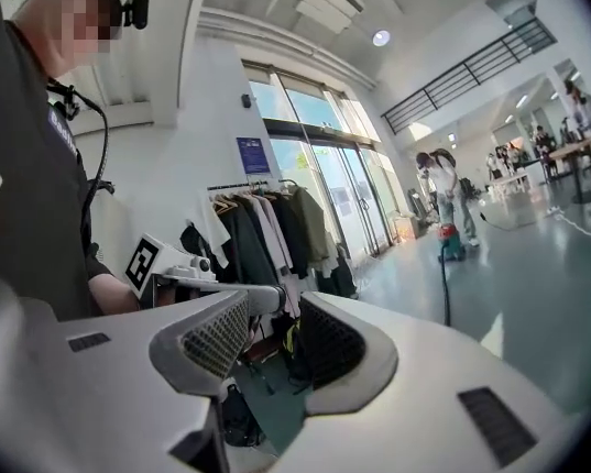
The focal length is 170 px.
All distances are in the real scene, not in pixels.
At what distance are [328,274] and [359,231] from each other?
1.879 metres

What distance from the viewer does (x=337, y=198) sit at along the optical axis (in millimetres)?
2837

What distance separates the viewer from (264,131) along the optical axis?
1.783 meters

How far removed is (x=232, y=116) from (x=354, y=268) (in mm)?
2800

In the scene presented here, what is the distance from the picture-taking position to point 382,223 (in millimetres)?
3613

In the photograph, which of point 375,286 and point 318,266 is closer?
point 318,266

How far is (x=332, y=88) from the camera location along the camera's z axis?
12.322 ft

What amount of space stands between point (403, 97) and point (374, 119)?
1357 mm

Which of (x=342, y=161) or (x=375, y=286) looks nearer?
(x=375, y=286)

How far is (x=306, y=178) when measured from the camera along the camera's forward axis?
254.5 centimetres

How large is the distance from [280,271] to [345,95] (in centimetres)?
559.0

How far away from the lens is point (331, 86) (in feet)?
12.053

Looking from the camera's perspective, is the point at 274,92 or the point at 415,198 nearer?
the point at 274,92

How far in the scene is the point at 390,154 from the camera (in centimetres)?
402.2

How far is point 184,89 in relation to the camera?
45.15 inches

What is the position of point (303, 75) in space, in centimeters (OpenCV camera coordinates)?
(30.8, -396.7, 303.3)

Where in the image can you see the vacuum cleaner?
(452, 245)

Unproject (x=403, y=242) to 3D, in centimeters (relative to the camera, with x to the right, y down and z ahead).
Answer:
(247.6, 18.8, 356.2)
